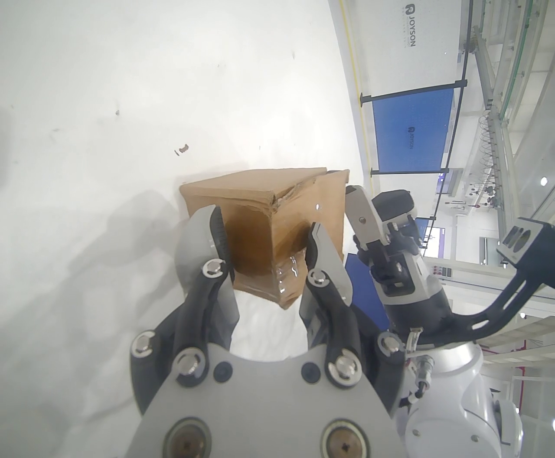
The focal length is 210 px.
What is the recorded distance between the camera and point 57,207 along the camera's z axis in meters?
0.094

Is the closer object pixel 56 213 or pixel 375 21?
pixel 56 213

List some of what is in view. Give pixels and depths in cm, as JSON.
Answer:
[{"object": "small scrap", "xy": [182, 149], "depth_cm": 14.6}, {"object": "carton", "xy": [260, 204], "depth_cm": 10.7}]

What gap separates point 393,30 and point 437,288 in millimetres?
3037

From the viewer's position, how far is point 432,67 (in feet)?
6.914

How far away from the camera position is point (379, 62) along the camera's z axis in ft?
7.605

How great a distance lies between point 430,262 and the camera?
5070mm

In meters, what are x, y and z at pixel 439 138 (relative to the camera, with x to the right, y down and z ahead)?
(2.317, -1.232, 2.698)

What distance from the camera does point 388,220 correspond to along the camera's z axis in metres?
0.243

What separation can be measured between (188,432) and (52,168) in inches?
4.79

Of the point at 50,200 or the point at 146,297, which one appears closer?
the point at 50,200

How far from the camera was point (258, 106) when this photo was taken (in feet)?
0.682

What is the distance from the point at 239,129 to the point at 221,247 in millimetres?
131

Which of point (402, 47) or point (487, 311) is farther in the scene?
point (402, 47)

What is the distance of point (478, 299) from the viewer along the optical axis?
4330 millimetres

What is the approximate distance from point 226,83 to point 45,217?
15.8 centimetres

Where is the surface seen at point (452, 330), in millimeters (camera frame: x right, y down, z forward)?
(156, 86, 166)

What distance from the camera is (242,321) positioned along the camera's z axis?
225mm
